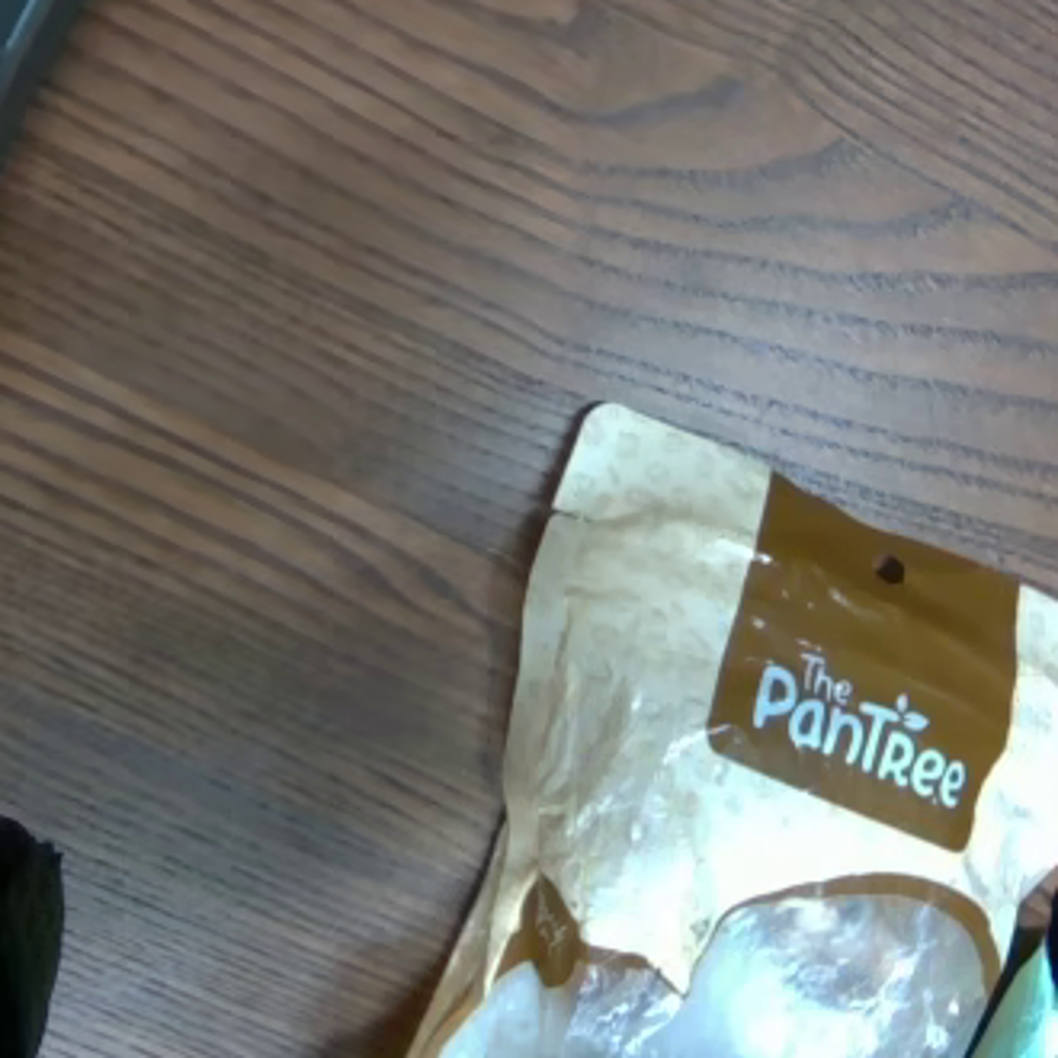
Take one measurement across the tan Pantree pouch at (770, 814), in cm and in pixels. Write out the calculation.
True span ≈ 12.3 cm
Edge pixels: (509, 745), (1033, 884)
Span in the image = sqrt((1033 - 509)^2 + (884 - 745)^2) = 542 px
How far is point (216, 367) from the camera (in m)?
0.23
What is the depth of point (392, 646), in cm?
23.6
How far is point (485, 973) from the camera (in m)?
0.22
